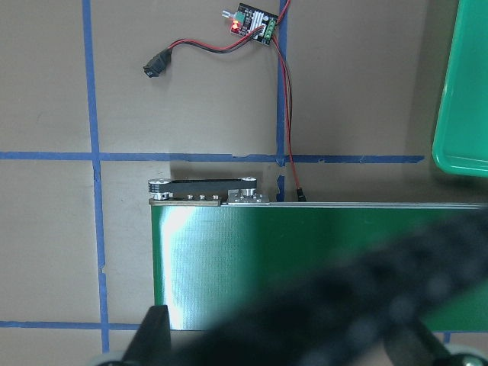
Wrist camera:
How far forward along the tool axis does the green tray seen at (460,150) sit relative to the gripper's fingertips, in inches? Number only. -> 12
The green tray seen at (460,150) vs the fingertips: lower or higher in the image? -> higher
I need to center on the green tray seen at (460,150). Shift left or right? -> right
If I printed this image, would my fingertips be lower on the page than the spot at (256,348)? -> no
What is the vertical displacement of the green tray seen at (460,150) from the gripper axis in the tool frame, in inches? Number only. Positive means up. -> +3
